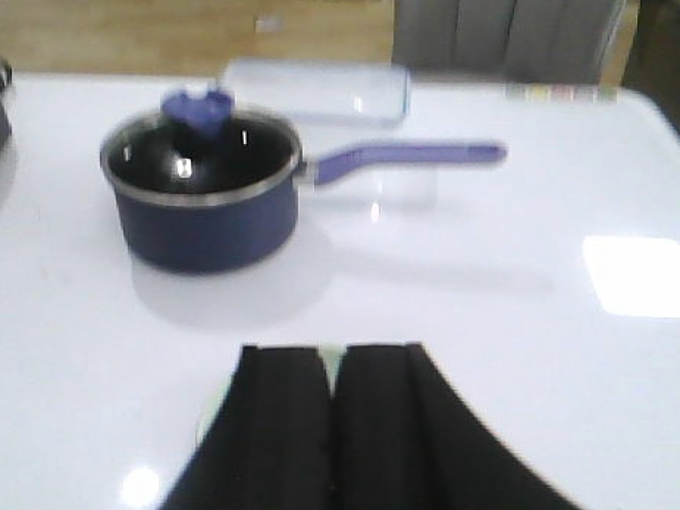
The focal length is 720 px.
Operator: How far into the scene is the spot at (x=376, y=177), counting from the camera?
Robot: 0.755 m.
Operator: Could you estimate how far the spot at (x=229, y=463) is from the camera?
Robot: 0.086 m.
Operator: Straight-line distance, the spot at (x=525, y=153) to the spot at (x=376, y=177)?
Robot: 0.173 m.
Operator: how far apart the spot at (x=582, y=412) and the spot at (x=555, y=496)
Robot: 0.480 m.
